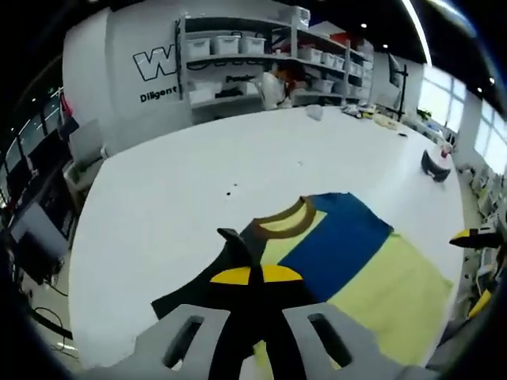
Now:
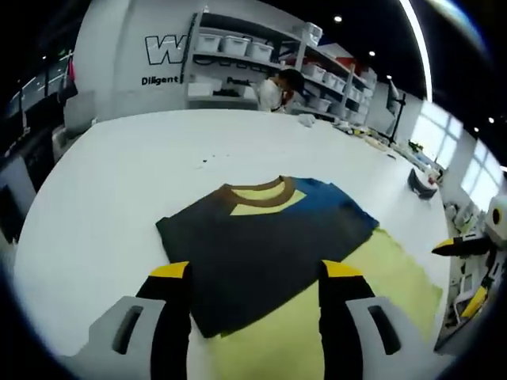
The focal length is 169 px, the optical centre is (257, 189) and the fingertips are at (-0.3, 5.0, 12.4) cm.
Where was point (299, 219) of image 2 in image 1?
[322, 242]
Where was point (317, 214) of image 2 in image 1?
[337, 233]
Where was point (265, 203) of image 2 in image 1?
[292, 231]
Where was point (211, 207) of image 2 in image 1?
[246, 245]
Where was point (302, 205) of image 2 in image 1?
[323, 225]
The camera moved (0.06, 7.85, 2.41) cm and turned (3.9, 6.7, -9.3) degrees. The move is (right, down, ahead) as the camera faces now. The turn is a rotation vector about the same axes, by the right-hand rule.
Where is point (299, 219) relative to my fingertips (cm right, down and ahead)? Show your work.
Same point in image 1: (322, 242)
Lens distortion: too large to triangulate
Depth: about 24.2 cm
Right of the camera: about 6.2 cm
Down from the camera: about 4.4 cm
From the fingertips = (right, down, depth) - fingertips = (6.2, 4.4, 24.2) - (-0.3, 5.0, 12.4) = (6.5, -0.6, 11.8) cm
Would the fingertips close on that exact spot? no
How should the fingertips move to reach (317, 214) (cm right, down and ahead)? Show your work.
Same point in image 1: (337, 233)
Lens distortion: too large to triangulate
Depth: about 25.7 cm
Right of the camera: about 9.6 cm
Down from the camera: about 4.0 cm
From the fingertips = (right, down, depth) - fingertips = (9.6, 4.0, 25.7) - (-0.3, 5.0, 12.4) = (9.9, -1.0, 13.3) cm
Would the fingertips close on that exact spot? no
